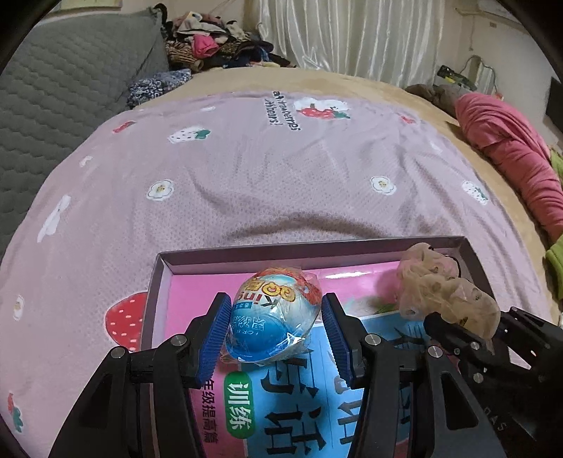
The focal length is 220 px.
What's the distance from my viewpoint to the spot at pixel (217, 73)?
[A] 55.5 inches
[B] 34.1 inches
[C] 90.6 inches
[B]
Need the closer of the spot at pixel (272, 167) and the spot at pixel (349, 267) to the camera.
[A] the spot at pixel (349, 267)
[B] the spot at pixel (272, 167)
[A]
Work out which of the spot at pixel (314, 190) and the spot at pixel (333, 416) is closer to the camera.
[A] the spot at pixel (314, 190)
[B] the spot at pixel (333, 416)
[B]
In the actual world, the spot at pixel (272, 167) is how far from the spot at pixel (217, 73)?
[A] 24.0 inches
[B] 41.7 inches
[B]
